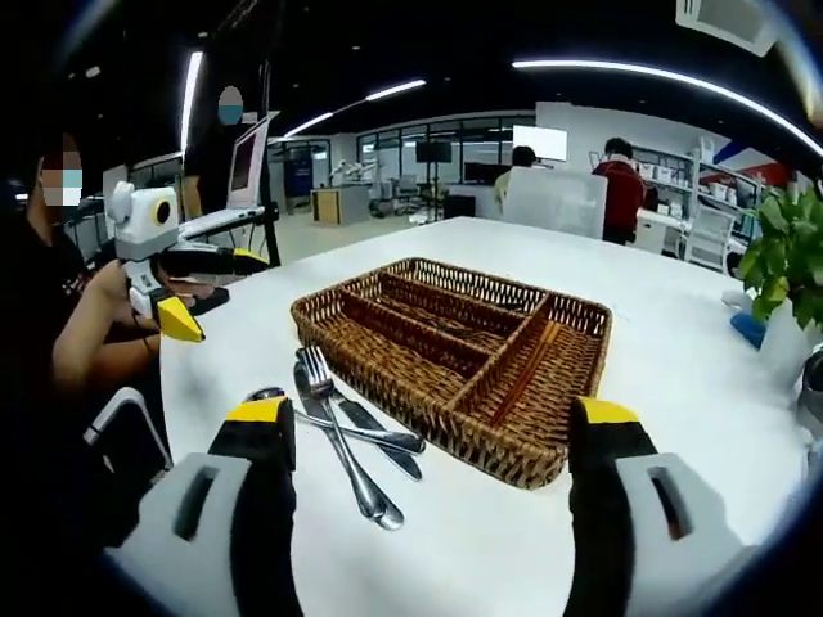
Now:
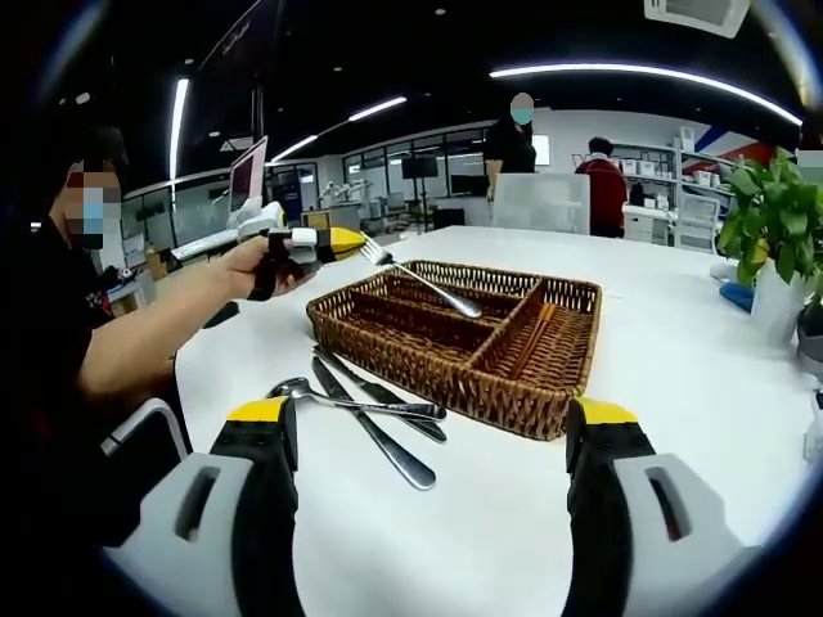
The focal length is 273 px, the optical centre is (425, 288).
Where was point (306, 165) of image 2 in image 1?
[320, 141]
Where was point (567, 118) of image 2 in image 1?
[587, 116]
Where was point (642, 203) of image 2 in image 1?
[655, 209]
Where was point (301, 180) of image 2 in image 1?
[314, 157]
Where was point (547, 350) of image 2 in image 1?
[544, 379]
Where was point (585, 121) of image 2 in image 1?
[606, 120]
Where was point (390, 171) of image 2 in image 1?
[404, 153]
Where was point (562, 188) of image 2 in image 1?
[577, 187]
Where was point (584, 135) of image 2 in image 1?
[603, 134]
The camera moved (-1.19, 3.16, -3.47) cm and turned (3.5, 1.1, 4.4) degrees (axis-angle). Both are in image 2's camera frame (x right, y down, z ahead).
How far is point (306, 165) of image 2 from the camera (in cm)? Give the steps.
Match in image 1: (320, 141)
Lens distortion: too large to triangulate
Depth ≈ 548.0 cm
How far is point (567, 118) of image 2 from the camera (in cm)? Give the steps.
Match in image 1: (587, 116)
Lens distortion: too large to triangulate
Depth ≈ 361.9 cm
